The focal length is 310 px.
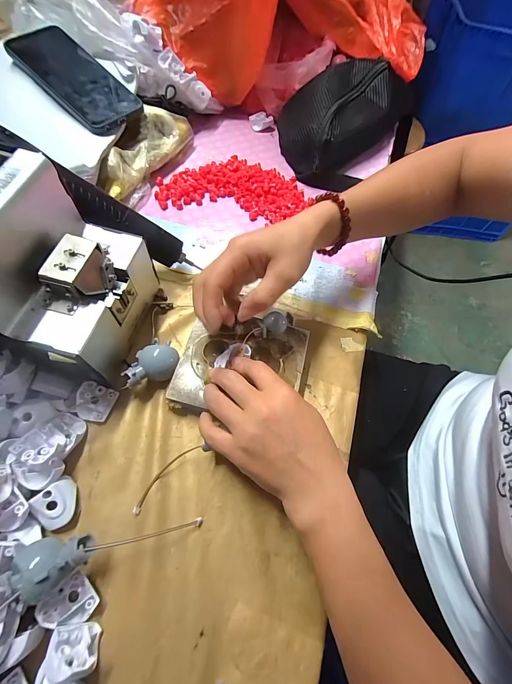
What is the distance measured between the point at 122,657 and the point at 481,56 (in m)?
1.60

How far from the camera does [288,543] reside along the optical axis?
0.845 feet

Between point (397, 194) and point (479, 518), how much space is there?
0.30 metres

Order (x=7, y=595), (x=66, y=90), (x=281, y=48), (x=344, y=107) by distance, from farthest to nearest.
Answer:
(x=281, y=48) → (x=344, y=107) → (x=66, y=90) → (x=7, y=595)

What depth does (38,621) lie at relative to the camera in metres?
0.22

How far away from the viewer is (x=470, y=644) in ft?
0.86

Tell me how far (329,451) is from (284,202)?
336 millimetres

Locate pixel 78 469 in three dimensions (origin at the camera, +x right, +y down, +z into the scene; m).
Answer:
(-0.154, 0.111, 0.278)

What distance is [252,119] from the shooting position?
0.51 meters

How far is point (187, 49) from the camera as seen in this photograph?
46.2 cm

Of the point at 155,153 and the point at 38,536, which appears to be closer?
the point at 38,536

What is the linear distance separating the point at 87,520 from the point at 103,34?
0.59 m

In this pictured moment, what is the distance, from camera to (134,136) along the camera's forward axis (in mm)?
448

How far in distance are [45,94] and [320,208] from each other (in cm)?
40.4

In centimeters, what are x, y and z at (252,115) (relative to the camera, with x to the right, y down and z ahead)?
(-0.4, -38.5, 52.1)

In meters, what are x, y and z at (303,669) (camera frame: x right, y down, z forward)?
(0.035, 0.235, 0.225)

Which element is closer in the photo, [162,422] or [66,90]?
[162,422]

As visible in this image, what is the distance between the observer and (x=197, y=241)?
395 mm

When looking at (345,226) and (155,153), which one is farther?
(155,153)

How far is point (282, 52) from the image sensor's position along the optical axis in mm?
547

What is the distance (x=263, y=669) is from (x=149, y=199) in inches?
19.58

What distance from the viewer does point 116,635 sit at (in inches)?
9.06

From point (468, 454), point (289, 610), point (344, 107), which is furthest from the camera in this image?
point (344, 107)
